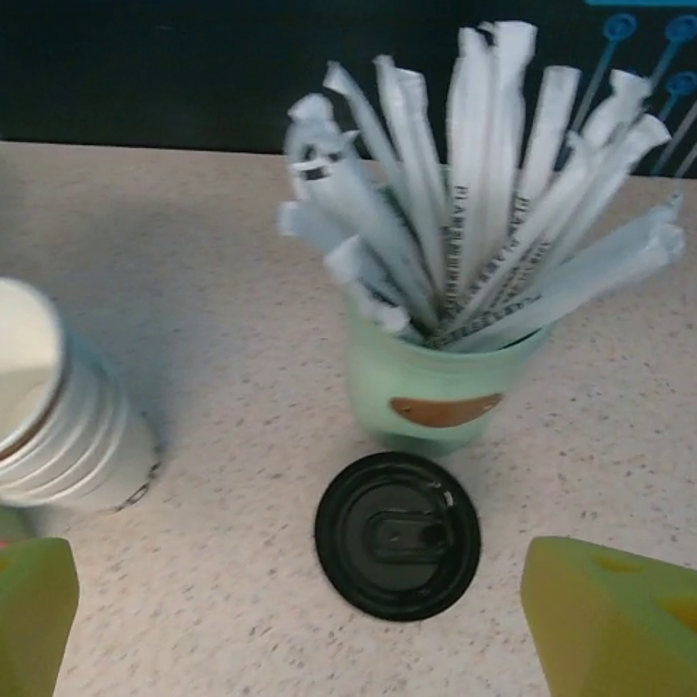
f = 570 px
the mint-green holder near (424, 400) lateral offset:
right: 67 millimeters
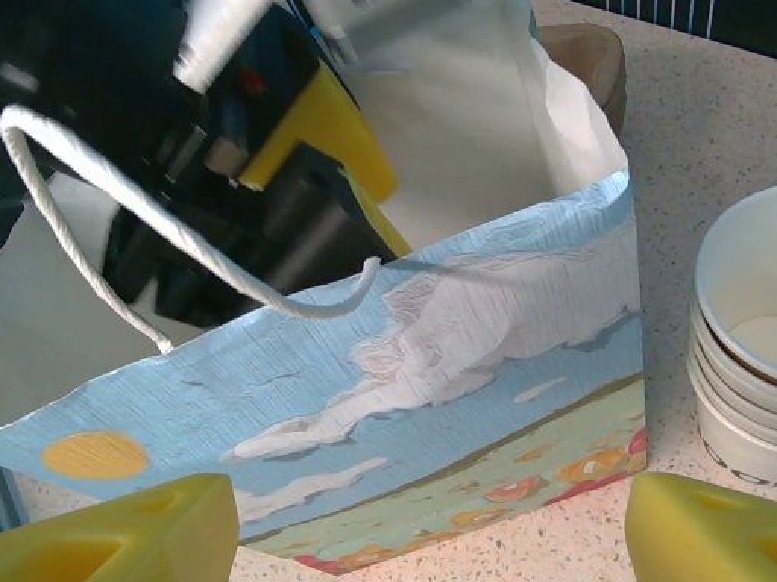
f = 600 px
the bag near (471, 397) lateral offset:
right: 16 millimeters
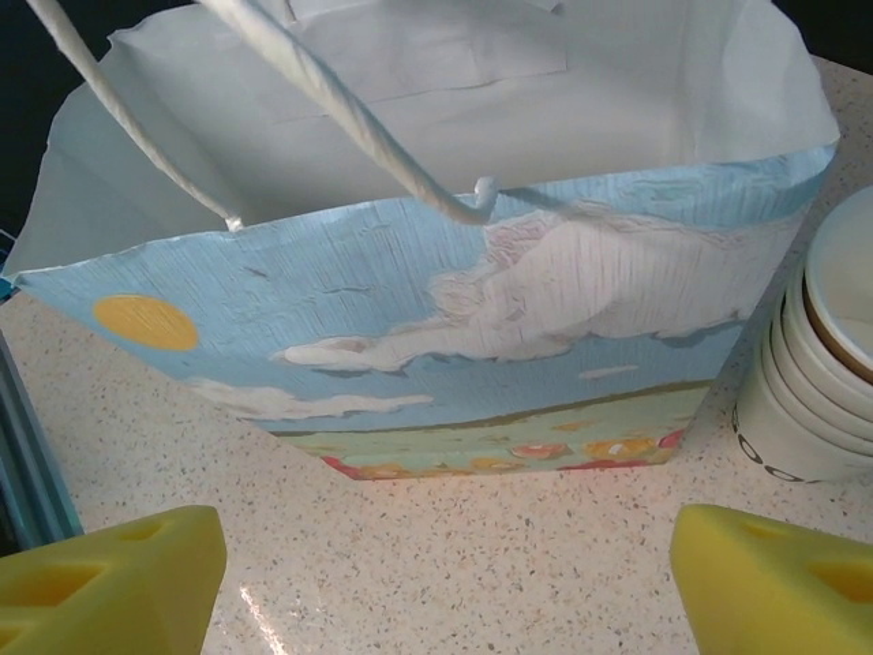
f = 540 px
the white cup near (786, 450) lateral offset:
right: 167 millimeters
